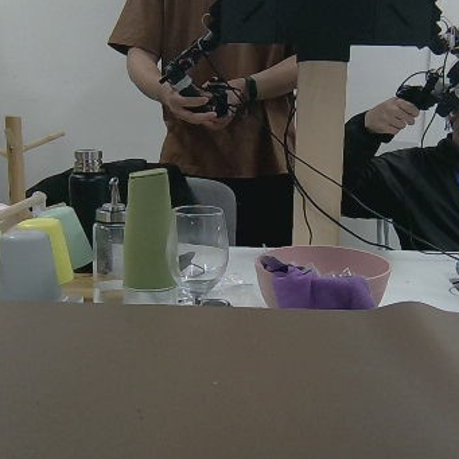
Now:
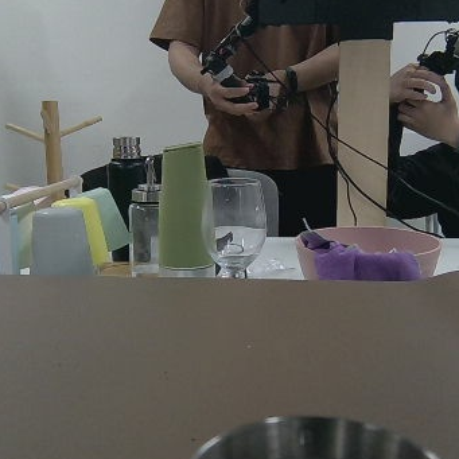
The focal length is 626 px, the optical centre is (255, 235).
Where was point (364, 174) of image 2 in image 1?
[319, 190]
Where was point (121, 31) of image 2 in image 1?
[79, 28]
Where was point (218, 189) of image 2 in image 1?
[182, 217]
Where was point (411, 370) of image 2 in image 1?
[362, 409]
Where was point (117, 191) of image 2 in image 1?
[79, 205]
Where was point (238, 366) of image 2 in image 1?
[206, 405]
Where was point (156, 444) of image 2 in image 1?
out of view
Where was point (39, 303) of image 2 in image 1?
[10, 334]
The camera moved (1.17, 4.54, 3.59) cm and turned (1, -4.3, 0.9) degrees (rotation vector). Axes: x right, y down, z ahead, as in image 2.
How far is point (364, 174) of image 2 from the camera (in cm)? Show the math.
Same point in image 1: (319, 190)
Lens distortion: small
Corrected for the turn = (319, 190) rotated by (-1, 4.3, -0.9) degrees = (366, 199)
Disparity in y = 199 - 174 = 25 px
Pixels from centre = 199 - 235 = -36 px
Depth = (focal length * move down - pixels from centre * move ahead) / disparity = (626 * 4.54 - (-36) * 3.59) / 25 = (2842.04 - (-129.24)) / 25 = 2971.28 / 25 = 118.9 cm
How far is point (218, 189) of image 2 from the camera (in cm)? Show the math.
Same point in image 1: (182, 217)
Lens distortion: small
Corrected for the turn = (182, 217) rotated by (-1, 4.3, -0.9) degrees = (229, 229)
Disparity in y = 229 - 189 = 40 px
Pixels from centre = 229 - 235 = -6 px
Depth = (focal length * move down - pixels from centre * move ahead) / disparity = (626 * 4.54 - (-6) * 3.59) / 40 = (2842.04 - (-21.54)) / 40 = 2863.58 / 40 = 71.6 cm
